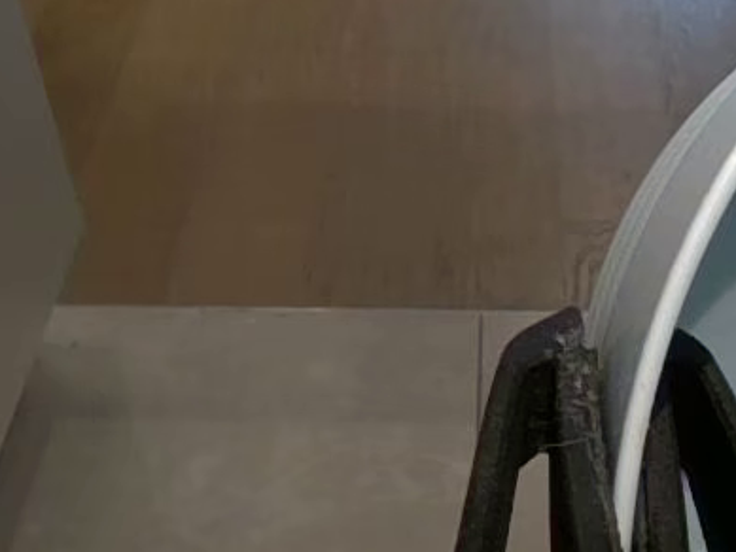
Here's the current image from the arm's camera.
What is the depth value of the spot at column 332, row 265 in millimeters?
approximately 1182 millimeters
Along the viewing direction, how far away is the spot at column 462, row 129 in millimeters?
approximately 1337 millimeters
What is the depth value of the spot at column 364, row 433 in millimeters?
approximately 1025 millimeters
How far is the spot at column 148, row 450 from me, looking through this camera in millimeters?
approximately 1020 millimeters
